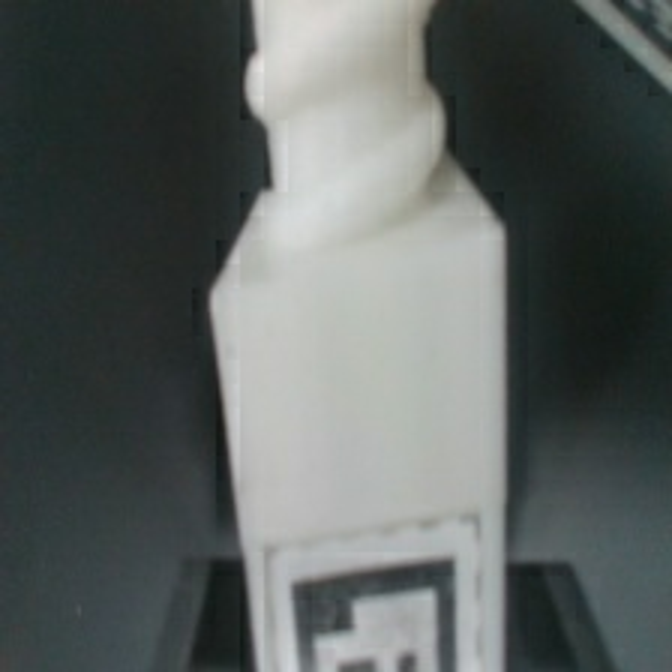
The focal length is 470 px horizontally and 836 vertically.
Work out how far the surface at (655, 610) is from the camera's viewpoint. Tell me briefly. Looks like 3.7 inches.
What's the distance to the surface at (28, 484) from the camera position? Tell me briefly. Estimated at 3.5 inches.
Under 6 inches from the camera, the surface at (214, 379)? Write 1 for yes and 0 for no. 1
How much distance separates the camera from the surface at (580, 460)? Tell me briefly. Estimated at 3.4 inches.
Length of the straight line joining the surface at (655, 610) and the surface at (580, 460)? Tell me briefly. 1.0 inches or so.
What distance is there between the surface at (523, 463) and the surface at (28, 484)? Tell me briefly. About 3.6 inches, straight-line.
